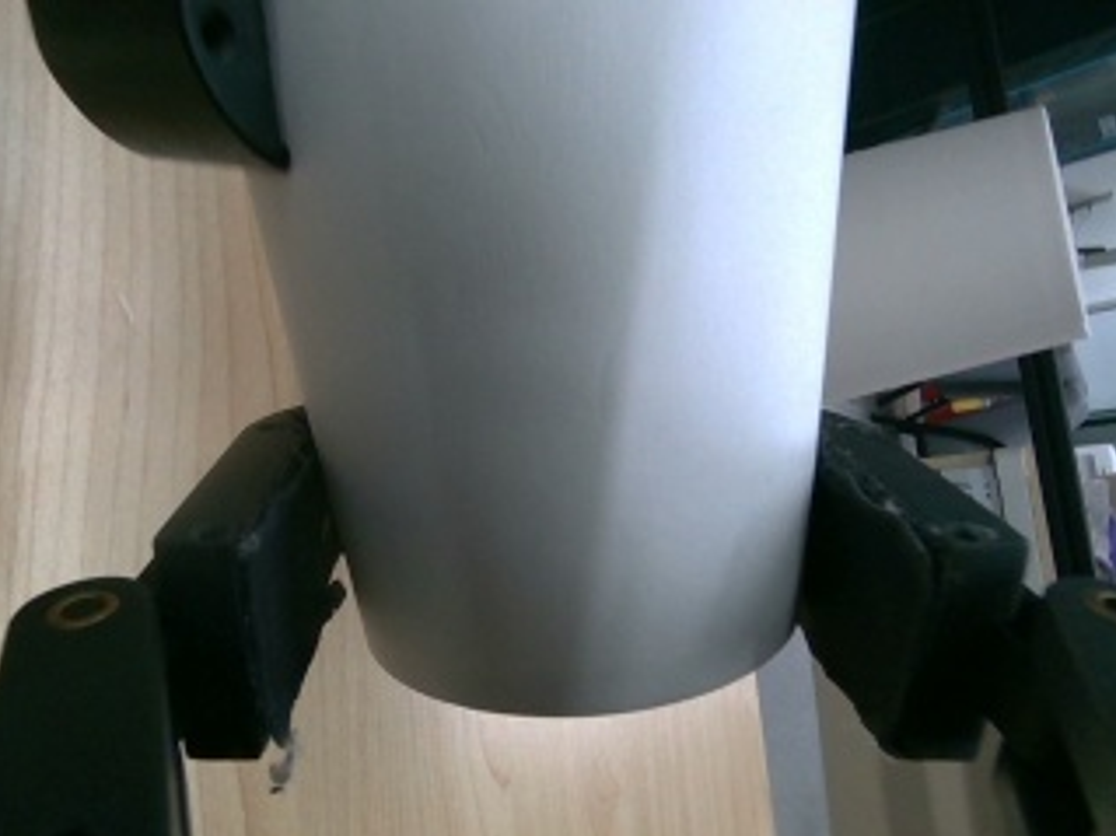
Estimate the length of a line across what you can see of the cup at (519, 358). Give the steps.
Physical span ≈ 5.4 cm
Endpoints: (295, 358), (823, 358)
Apparent span = 823 − 295 = 528 px
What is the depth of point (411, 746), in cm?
25.6
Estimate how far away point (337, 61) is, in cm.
6.1
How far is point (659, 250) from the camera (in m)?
0.06
